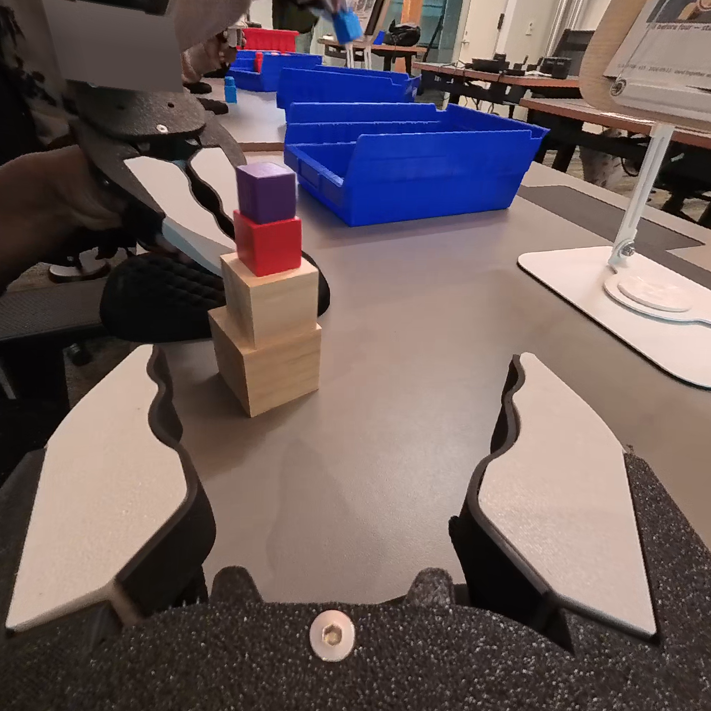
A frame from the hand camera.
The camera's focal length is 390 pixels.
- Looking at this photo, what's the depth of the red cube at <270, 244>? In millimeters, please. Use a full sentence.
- The z-distance from the camera to the red cube at <270, 244> is 190 mm.
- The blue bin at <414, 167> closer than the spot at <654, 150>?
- no
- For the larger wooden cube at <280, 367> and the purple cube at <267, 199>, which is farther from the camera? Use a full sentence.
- Between the larger wooden cube at <280, 367> and the purple cube at <267, 199>, the one lying at greater depth is the larger wooden cube.
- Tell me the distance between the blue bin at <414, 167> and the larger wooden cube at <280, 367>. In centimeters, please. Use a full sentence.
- Going straight from the blue bin at <414, 167> to the larger wooden cube at <280, 367> covers 34.9 cm.
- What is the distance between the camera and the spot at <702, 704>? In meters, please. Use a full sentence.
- The estimated depth of the spot at <702, 704> from the camera is 0.048 m.
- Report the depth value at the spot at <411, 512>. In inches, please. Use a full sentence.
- The distance from the camera to the spot at <411, 512> is 7.7 in.
